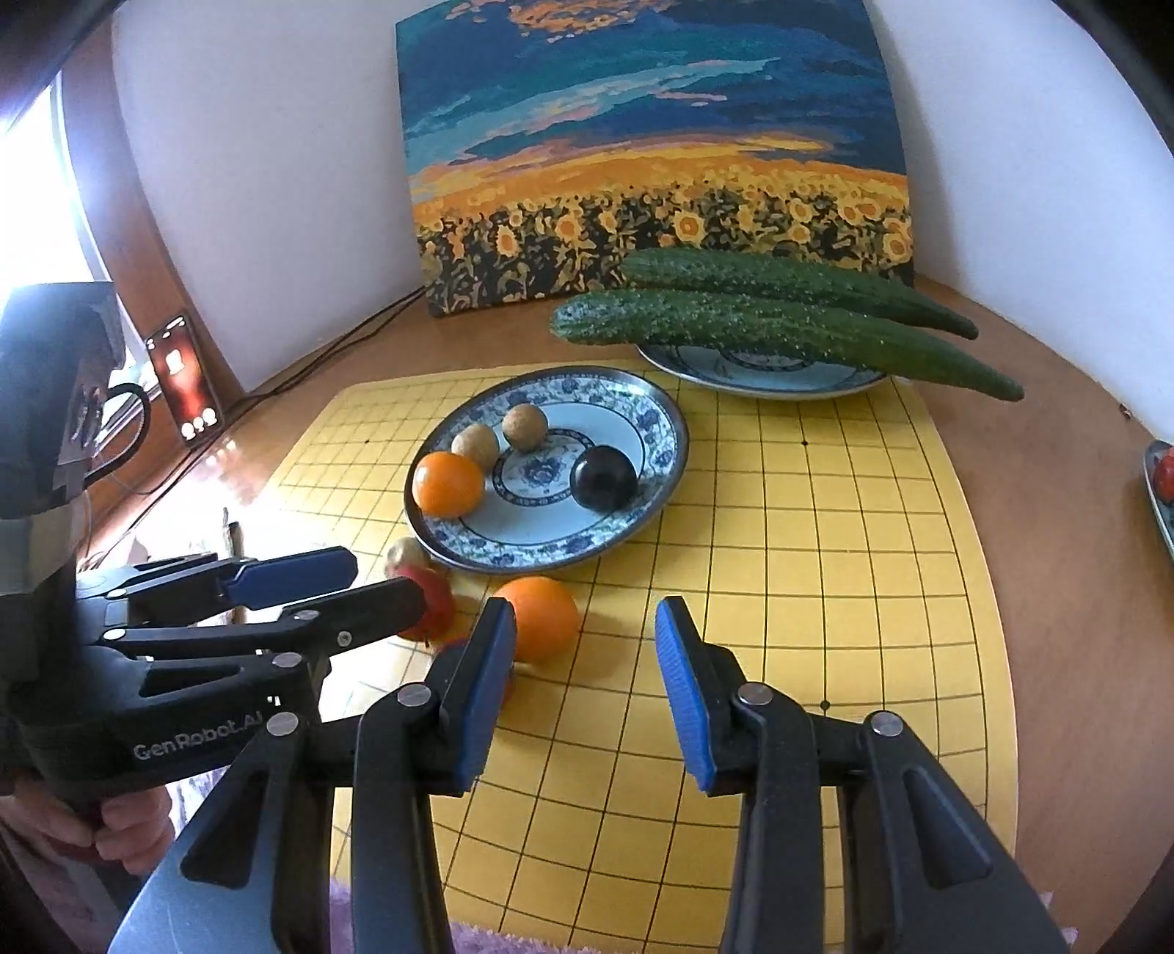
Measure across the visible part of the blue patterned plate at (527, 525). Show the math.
True size: about 14.8 cm
Endpoints: (407, 513), (686, 425)
Size in pixels = sqrt((686 - 407)^2 + (513 - 425)^2) = 293 px
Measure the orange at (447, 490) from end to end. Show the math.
True size: about 3.2 cm
Endpoints: (447, 451), (447, 518)
Size in pixels = 518 - 451 = 67 px
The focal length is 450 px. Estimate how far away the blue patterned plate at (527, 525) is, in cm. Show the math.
Distance from the camera = focal length * true size / size in pixels = 450 * 14.8 / 293 = 22.7 cm
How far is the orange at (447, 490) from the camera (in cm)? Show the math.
Distance from the camera = focal length * true size / size in pixels = 450 * 3.2 / 67 = 21.5 cm
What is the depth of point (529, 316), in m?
0.392
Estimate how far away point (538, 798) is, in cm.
13.0
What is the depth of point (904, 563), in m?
0.159
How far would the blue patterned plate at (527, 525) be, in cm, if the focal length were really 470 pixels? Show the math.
Distance from the camera = focal length * true size / size in pixels = 470 * 14.8 / 293 = 23.7 cm
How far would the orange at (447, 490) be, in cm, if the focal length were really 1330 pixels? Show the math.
Distance from the camera = focal length * true size / size in pixels = 1330 * 3.2 / 67 = 63.5 cm
